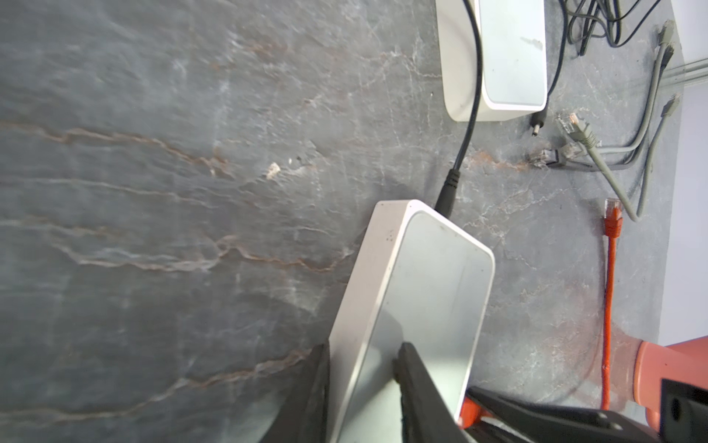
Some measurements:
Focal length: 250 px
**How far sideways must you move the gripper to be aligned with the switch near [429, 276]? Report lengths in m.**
Right 0.030 meters.

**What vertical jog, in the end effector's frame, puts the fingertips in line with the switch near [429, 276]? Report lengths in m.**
Up 0.022 meters.

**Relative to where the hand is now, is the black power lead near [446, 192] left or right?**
Right.

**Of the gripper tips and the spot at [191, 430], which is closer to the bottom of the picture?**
The spot at [191, 430].

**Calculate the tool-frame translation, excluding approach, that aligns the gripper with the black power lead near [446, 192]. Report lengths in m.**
Right 0.045 meters and up 0.043 meters.

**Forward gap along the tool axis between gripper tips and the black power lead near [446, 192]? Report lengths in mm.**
About 53 millimeters.

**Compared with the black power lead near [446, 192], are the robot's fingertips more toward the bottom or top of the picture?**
Bottom.

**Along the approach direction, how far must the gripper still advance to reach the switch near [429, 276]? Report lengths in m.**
About 0.019 meters.

